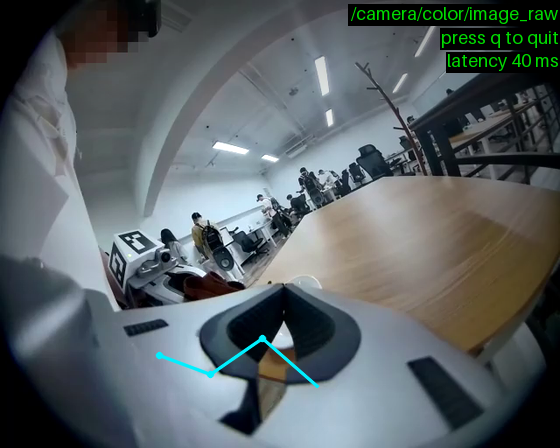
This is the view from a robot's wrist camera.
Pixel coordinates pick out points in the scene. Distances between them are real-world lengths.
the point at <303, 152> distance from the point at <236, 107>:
3.3 meters
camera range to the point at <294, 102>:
3.0 meters
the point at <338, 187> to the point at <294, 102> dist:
3.1 meters
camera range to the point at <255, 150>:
4.4 meters
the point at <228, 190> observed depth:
4.4 meters
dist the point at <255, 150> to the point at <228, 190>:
1.7 meters
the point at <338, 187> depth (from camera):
4.4 meters
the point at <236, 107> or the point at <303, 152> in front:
the point at <236, 107>
